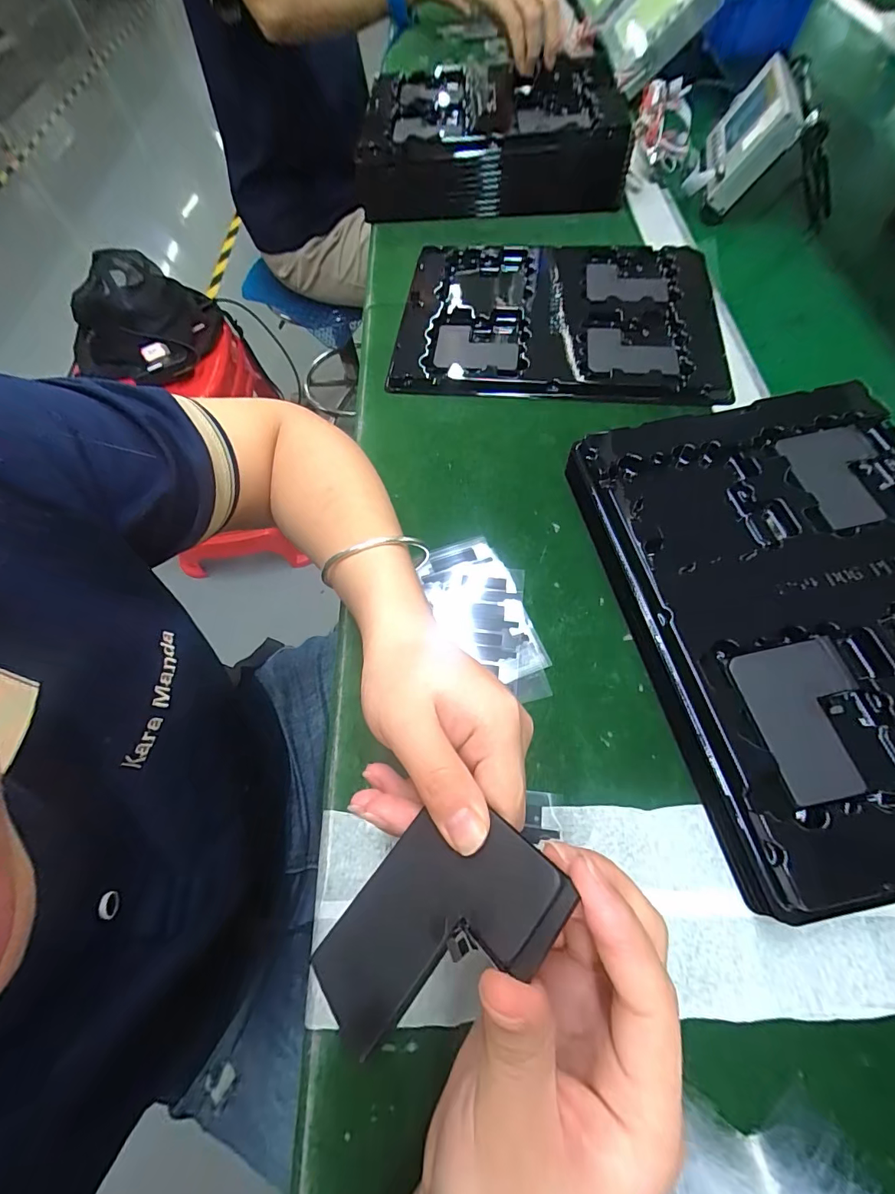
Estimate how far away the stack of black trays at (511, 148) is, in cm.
57.0
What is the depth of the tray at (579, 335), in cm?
44.0
